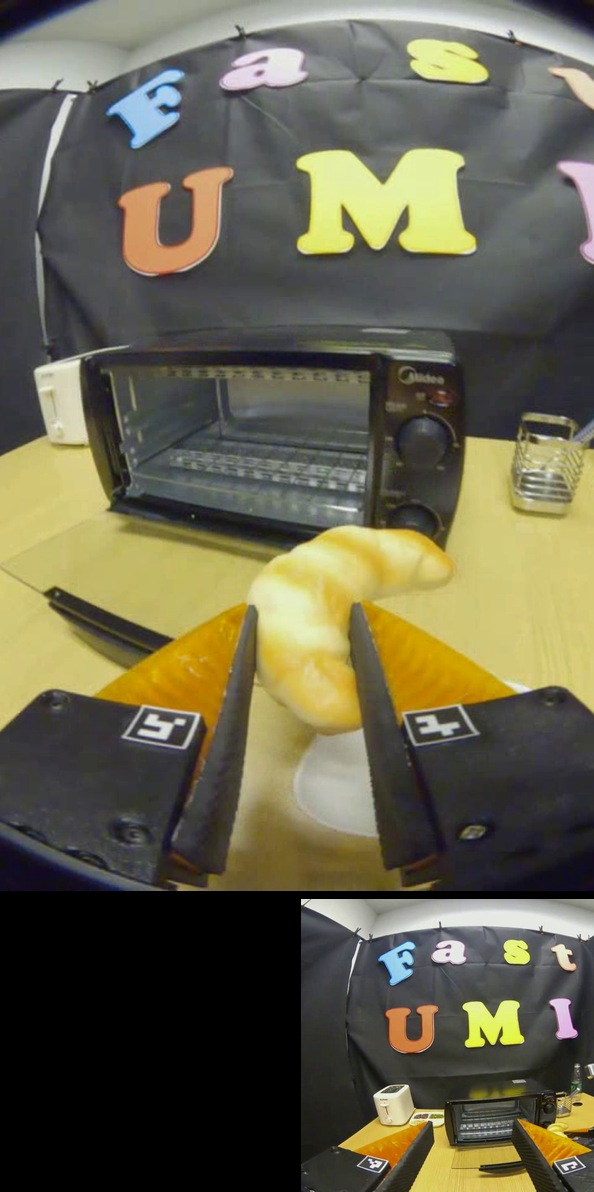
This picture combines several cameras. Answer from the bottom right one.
excess range of the spot at 336,1020 relative to the small dish at 428,1117 ... 6.0 inches
nearest pick (the spot at 395,969, the white toaster at 394,1105) ... the white toaster at 394,1105
straight-line distance the white toaster at 394,1105 to the spot at 524,919 ... 68.1 inches
the spot at 587,1050 distance from lens ... 33.1 inches
the spot at 524,919 z distance from camera ... 39.4 inches
the spot at 422,1093 distance from lens ... 37.6 inches
